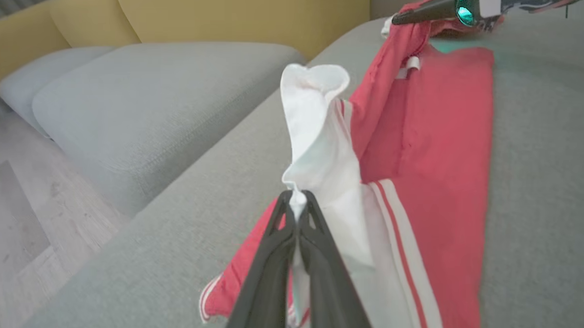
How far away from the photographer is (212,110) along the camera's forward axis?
0.498m

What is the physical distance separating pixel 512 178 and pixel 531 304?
0.331 ft

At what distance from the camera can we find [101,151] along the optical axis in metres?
0.475

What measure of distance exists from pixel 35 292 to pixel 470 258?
1097 millimetres

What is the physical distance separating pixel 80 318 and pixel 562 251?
14.68 inches

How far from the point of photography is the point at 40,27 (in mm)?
1767

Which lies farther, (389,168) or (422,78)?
(422,78)

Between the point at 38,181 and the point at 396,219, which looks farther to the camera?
the point at 38,181

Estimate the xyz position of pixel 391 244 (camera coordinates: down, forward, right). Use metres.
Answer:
(0.052, 0.152, 0.064)

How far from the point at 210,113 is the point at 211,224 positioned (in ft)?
1.058

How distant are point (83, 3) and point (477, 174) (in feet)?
6.544

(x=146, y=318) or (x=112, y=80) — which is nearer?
(x=146, y=318)

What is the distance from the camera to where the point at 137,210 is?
441mm

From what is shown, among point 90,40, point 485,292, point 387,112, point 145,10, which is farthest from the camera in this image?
point 90,40

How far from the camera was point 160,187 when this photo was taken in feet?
1.417

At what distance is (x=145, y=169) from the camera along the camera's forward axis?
0.424 metres

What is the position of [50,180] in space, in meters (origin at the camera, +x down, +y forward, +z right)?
(0.079, 1.146, -1.176)

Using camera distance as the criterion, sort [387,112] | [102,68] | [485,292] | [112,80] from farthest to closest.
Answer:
[102,68]
[112,80]
[387,112]
[485,292]

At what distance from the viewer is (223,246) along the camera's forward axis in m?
0.204

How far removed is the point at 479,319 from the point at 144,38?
5.126 ft

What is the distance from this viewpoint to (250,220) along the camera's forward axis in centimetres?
21.7

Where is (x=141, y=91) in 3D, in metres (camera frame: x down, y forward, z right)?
(-0.176, 0.596, -0.365)

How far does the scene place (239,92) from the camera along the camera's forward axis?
534 mm
